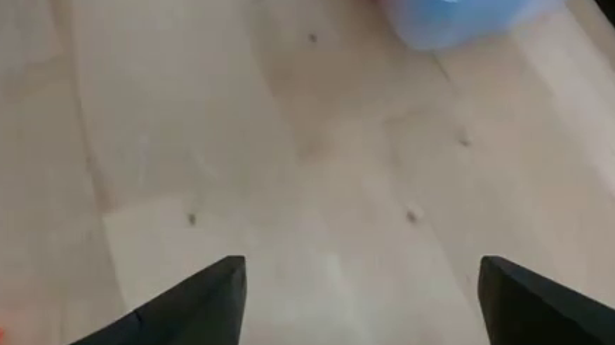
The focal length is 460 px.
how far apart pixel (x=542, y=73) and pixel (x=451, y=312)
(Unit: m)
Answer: Approximately 0.145 m.
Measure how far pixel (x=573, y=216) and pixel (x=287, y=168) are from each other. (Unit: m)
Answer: Approximately 0.142 m.
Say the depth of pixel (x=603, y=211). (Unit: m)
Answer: Approximately 0.220 m.
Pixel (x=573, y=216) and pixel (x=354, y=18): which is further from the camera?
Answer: Pixel (x=354, y=18).
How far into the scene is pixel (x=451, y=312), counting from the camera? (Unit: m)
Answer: Approximately 0.197 m.
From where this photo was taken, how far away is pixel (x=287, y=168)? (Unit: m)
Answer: Approximately 0.220 m.
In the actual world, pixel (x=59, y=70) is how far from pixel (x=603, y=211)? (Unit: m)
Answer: Approximately 0.281 m.
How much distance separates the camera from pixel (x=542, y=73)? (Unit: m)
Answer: Approximately 0.251 m.
